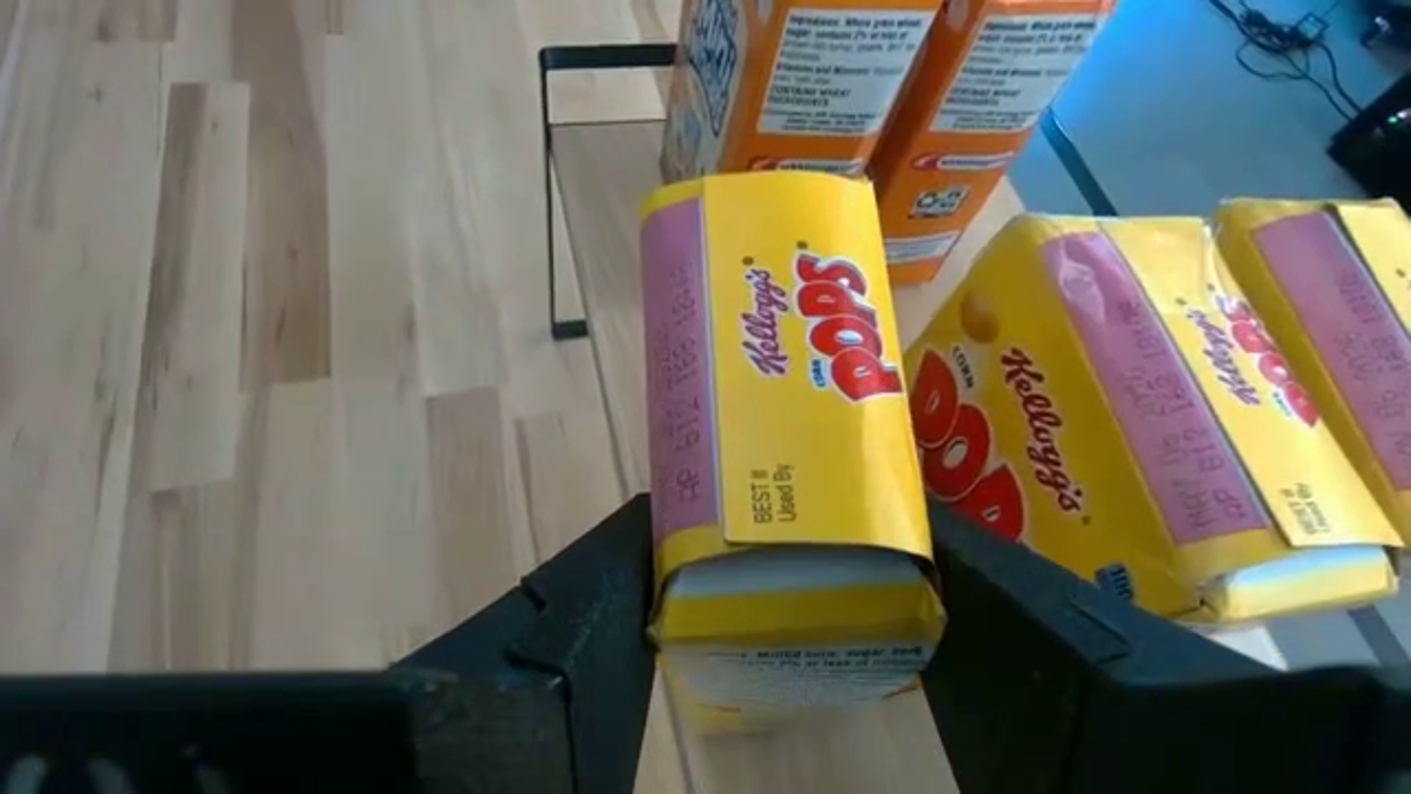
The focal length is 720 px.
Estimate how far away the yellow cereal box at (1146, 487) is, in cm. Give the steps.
Physical size ≈ 6.7 cm
Edge pixels: (993, 241), (1230, 621)
Size in the image = √((1230 - 993)² + (621 - 241)²) = 448 px
Distance = focal length × physical size / size in the image = 720 × 6.7 / 448 = 10.8 cm
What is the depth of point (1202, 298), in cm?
11.8
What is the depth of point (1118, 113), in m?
2.13
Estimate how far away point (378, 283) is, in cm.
40.5
